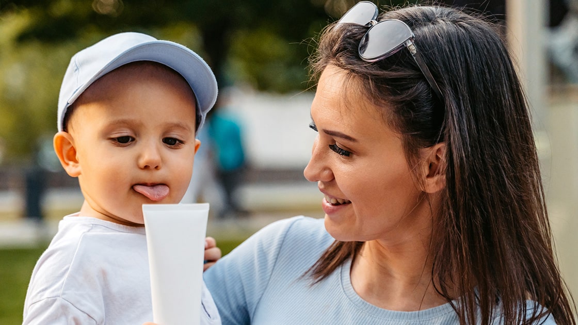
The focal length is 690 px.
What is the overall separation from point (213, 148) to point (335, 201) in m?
8.48

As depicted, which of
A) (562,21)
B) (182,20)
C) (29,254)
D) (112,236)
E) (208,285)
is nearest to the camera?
(112,236)

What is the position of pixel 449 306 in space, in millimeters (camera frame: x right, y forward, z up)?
(438, 1880, -393)

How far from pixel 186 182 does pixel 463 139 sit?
77cm

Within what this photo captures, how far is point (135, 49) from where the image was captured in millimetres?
1819

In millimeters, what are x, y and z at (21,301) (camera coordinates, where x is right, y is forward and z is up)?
(-2254, 5805, -1174)

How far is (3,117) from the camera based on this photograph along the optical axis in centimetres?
2912

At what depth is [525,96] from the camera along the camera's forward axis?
202 centimetres

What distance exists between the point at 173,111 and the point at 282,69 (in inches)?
643

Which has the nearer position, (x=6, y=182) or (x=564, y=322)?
(x=564, y=322)

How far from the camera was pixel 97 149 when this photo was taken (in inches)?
71.1

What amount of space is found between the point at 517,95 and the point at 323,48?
588mm

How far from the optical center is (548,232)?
2041 millimetres

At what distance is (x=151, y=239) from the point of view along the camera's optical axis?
1438mm

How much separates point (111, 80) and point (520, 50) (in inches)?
106

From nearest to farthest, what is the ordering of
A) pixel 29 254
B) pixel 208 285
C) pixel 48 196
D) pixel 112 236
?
pixel 112 236 < pixel 208 285 < pixel 29 254 < pixel 48 196

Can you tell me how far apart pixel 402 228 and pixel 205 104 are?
0.69 metres

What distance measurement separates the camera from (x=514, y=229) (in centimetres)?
193

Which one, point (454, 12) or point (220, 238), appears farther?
point (220, 238)

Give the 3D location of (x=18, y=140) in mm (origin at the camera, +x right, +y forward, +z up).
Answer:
(-11839, 30141, 961)

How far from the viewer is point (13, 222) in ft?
38.7

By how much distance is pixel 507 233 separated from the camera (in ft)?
6.27

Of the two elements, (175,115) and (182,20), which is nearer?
(175,115)
